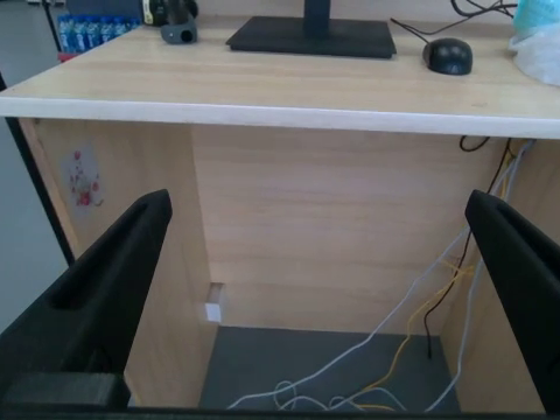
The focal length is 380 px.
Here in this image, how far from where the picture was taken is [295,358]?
117.7 cm

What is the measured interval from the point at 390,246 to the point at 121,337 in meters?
0.99

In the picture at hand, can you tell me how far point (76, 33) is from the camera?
4.407 feet

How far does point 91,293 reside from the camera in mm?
88

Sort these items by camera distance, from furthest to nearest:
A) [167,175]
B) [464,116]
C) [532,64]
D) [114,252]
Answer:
1. [167,175]
2. [532,64]
3. [464,116]
4. [114,252]

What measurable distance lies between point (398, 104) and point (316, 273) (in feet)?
2.62

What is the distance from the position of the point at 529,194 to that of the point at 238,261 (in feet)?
2.46

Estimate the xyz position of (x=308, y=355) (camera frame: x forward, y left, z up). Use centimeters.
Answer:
(118.3, -9.0, -46.3)

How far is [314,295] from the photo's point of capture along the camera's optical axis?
1.17 meters

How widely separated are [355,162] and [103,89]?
23.46 inches

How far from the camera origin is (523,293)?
9.7cm

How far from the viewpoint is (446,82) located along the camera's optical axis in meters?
0.42

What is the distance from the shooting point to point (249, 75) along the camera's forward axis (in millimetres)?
432

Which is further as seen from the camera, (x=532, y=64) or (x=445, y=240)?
(x=445, y=240)

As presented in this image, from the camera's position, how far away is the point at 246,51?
511mm

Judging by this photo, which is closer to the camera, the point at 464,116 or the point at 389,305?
the point at 464,116

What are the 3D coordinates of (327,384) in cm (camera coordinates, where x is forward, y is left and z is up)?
(111.6, -14.2, -52.7)

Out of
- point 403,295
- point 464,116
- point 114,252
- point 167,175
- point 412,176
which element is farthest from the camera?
point 403,295

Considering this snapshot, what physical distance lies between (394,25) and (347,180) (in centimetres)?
35.9

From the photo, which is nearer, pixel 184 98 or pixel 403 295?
pixel 184 98

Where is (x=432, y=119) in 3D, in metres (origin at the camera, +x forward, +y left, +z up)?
(0.346, -0.142, 0.084)

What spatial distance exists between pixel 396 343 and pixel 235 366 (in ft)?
1.70

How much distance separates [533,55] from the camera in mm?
445
